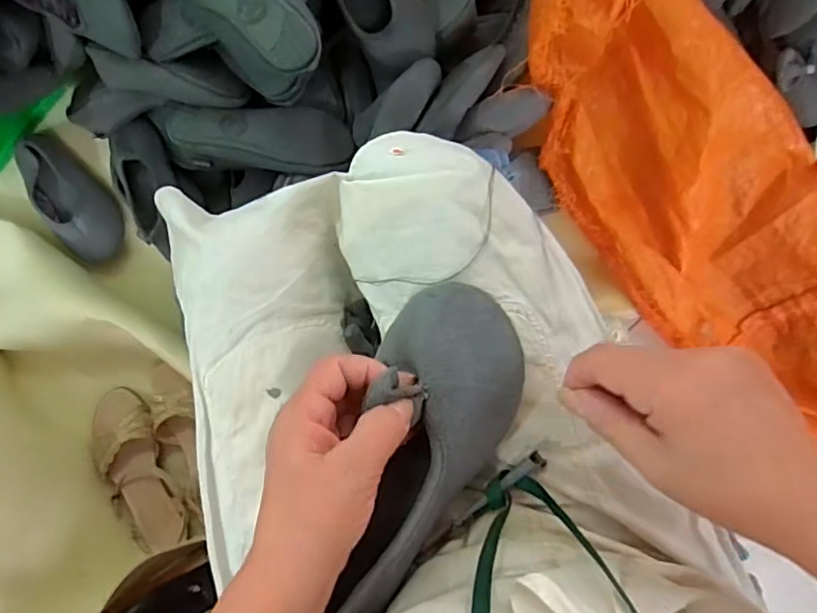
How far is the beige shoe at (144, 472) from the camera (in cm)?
83.7
